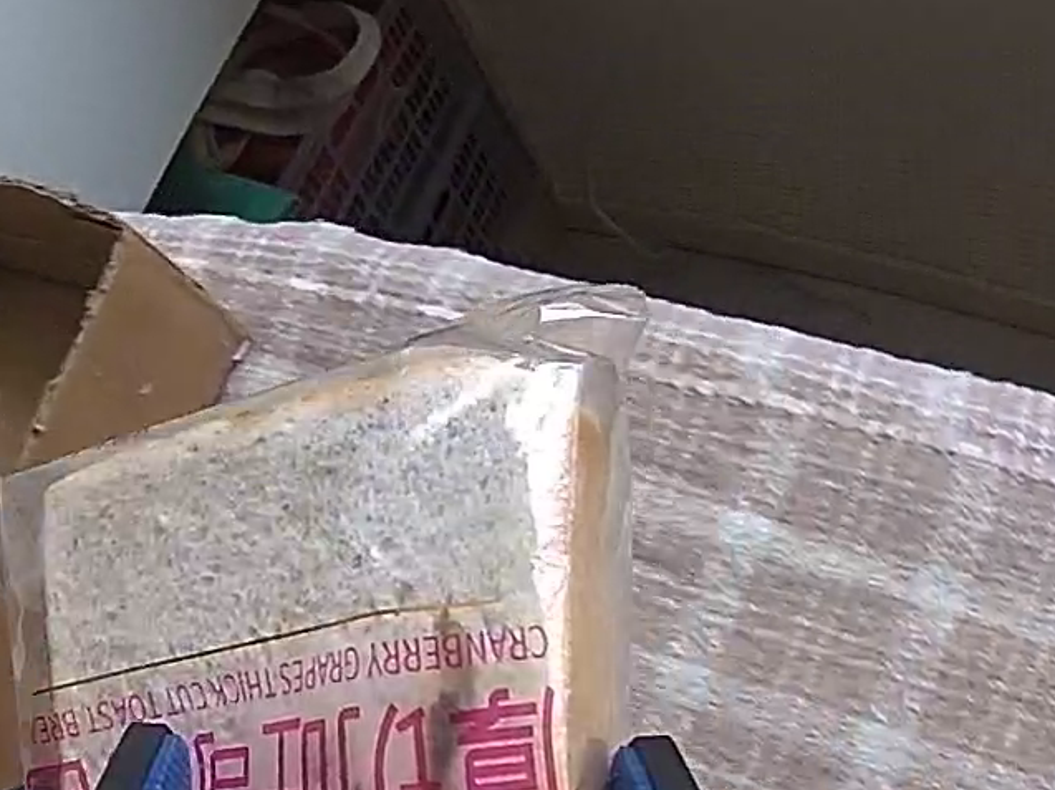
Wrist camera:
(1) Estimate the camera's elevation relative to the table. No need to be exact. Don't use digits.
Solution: two hundred thirty-one millimetres
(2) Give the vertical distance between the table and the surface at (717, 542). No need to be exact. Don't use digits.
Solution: zero millimetres
